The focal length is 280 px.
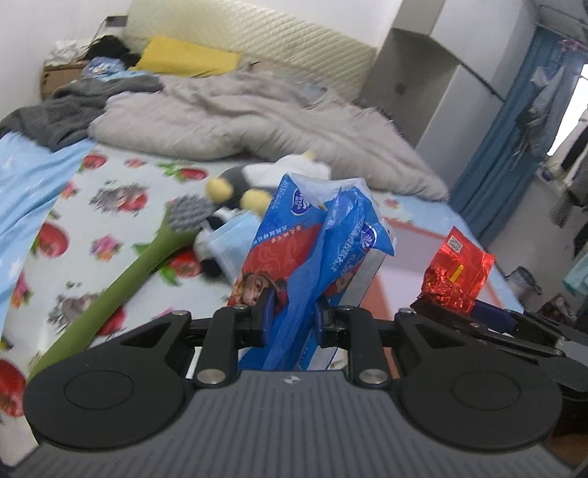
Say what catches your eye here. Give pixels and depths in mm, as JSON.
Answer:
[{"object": "wardrobe", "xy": [441, 92], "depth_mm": 1658}, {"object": "yellow pillow", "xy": [184, 55], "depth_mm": 1348}, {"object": "fruit-print sheet", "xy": [110, 206], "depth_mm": 446}, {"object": "grey duvet", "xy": [257, 121], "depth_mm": 697}, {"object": "light blue pack", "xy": [232, 243], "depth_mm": 411}]

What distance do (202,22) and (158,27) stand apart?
0.31m

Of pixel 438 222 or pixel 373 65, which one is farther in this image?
pixel 373 65

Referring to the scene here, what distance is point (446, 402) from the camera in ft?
0.15

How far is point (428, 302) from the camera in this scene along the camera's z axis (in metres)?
0.18

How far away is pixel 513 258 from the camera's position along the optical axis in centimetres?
184.4

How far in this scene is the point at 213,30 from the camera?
4.678 feet

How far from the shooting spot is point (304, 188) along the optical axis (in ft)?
0.53

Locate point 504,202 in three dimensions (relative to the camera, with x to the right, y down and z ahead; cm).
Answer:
(184.7, -23.6, 186.5)

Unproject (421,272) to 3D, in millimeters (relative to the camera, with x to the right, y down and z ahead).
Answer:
(311, 102, 606)

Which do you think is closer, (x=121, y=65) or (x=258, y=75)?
(x=258, y=75)

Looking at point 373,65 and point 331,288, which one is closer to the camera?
point 331,288

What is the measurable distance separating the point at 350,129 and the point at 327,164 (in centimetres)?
33.6

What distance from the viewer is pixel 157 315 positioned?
1.109 ft

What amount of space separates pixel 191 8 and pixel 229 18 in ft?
0.92

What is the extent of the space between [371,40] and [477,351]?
2328mm

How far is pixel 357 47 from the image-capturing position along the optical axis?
1.70 metres

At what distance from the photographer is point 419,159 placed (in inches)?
47.03
